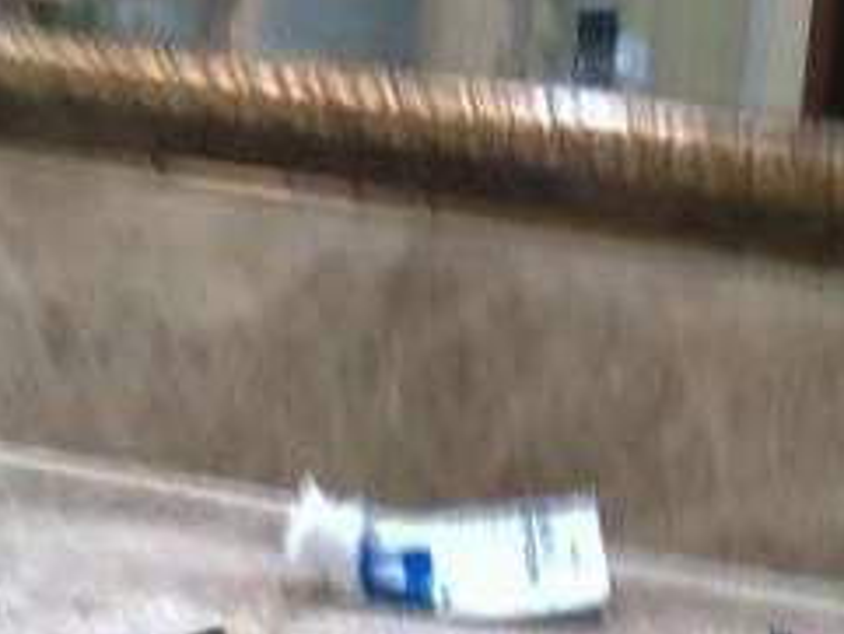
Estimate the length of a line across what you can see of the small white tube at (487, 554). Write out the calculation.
Physical size ≈ 15.1 cm
Opposite edges: (285, 544), (603, 560)
Size in the image = √((603 - 285)² + (560 - 544)²) = 318 px
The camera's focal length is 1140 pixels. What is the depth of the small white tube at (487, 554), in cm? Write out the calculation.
Distance = focal length × physical size / size in the image = 1140 × 15.1 / 318 = 54.1 cm
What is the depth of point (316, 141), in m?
0.584
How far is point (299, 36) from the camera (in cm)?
120.6
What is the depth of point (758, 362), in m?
0.566
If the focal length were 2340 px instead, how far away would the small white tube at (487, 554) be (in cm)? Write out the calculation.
Distance = focal length × physical size / size in the image = 2340 × 15.1 / 318 = 111.1 cm
